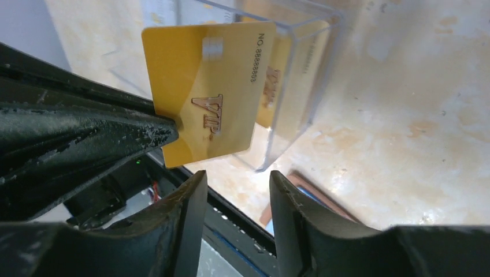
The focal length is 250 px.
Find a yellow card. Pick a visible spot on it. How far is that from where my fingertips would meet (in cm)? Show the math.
Where the fingertips would meet: at (238, 174), depth ≈ 14.9 cm
Yellow card: at (208, 59), depth ≈ 10.6 cm
Forward = object depth − fingertip depth = 10.6 − 14.9 = -4.3 cm
Right of the fingertips ≈ -1.2 cm
Down from the fingertips ≈ -5.5 cm
Total distance = √(forward² + right² + down²) = √((-4.3)² + (-1.2)² + (-5.5)²) = 7.1 cm
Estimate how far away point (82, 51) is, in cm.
43.0
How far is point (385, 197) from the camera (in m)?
0.185
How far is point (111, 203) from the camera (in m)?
0.404
